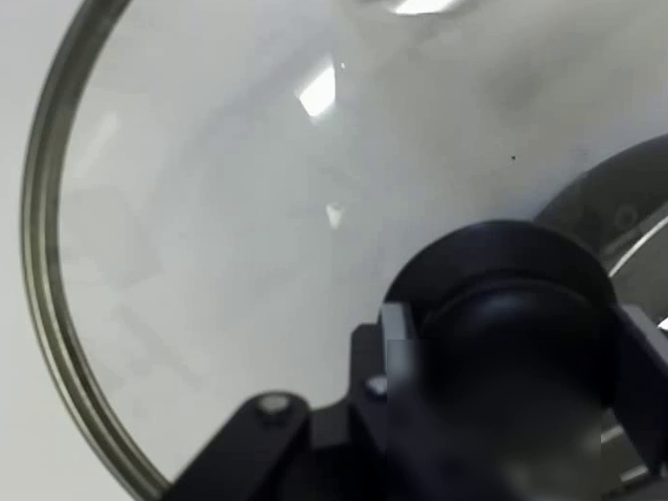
Question: Please report the distance between the lens and the spot at (449, 324).
[1] 150 mm
[2] 87 mm
Answer: [1] 150 mm

Question: Please report the distance between the lens and the spot at (39, 217).
[1] 357 mm
[2] 197 mm
Answer: [2] 197 mm

Question: Please report the distance between the lens and the spot at (130, 295).
[1] 117 mm
[2] 344 mm
[3] 68 mm
[4] 201 mm
Answer: [2] 344 mm

Question: Please report the distance between the lens and the spot at (215, 31).
[1] 136 mm
[2] 313 mm
[3] 474 mm
[4] 206 mm
Answer: [2] 313 mm

Question: Please report the distance between the lens and the spot at (623, 13).
[1] 593 mm
[2] 323 mm
[3] 1086 mm
[4] 1990 mm
Answer: [2] 323 mm

